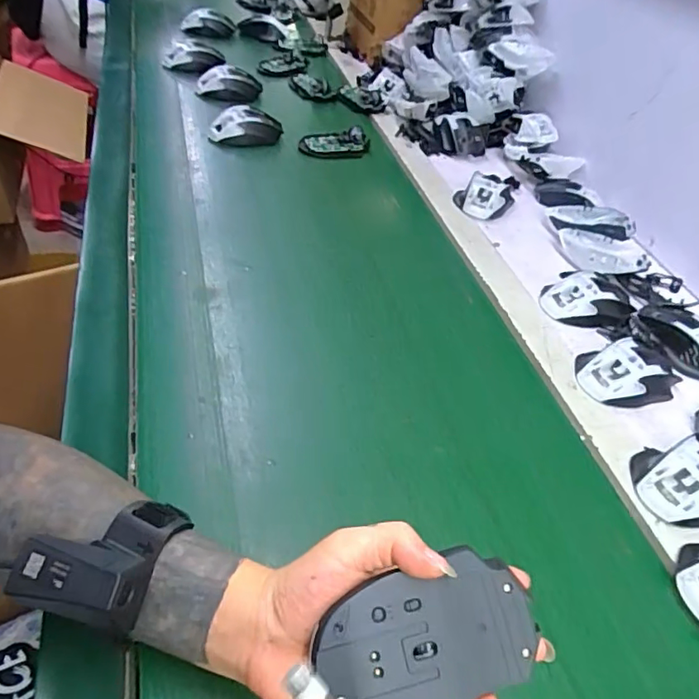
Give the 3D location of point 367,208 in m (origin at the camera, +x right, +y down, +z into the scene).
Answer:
(0.026, -0.205, 0.772)

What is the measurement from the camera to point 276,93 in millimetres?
985

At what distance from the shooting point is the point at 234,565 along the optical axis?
0.972 ft

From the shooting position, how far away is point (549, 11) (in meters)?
0.959

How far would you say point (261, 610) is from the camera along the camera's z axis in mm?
273

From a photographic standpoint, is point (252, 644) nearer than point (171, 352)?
Yes

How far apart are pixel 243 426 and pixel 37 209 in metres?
1.650

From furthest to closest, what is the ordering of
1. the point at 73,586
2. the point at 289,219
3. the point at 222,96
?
the point at 222,96
the point at 289,219
the point at 73,586

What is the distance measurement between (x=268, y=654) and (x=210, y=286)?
39.0 centimetres

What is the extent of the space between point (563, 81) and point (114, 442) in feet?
3.277

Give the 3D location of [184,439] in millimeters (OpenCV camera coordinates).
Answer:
(-142, 77, 444)

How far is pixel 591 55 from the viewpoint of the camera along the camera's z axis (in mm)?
964

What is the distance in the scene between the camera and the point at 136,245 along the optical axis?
24.38 inches

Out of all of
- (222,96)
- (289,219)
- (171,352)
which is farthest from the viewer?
(222,96)

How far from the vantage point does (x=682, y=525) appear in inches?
18.12

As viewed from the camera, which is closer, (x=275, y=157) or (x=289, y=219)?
(x=289, y=219)

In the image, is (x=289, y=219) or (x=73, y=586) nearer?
(x=73, y=586)

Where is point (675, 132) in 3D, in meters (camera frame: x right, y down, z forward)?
(0.499, -0.333, 0.836)

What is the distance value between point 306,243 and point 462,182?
291 millimetres

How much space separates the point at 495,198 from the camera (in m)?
0.785

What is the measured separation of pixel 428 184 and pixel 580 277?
0.294 meters

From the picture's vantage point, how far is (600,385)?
0.554 meters

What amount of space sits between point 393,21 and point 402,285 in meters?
0.812
